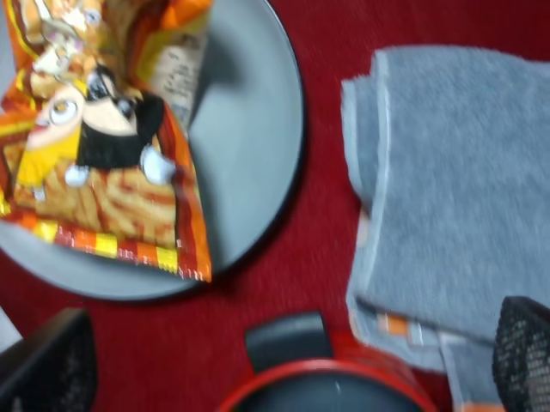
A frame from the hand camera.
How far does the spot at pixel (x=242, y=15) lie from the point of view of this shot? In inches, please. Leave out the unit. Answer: 12.1
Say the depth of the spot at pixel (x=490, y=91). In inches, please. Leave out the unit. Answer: 11.0
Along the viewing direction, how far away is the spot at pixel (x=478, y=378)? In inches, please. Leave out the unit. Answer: 12.2
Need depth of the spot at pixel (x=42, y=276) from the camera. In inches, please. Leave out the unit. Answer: 12.6
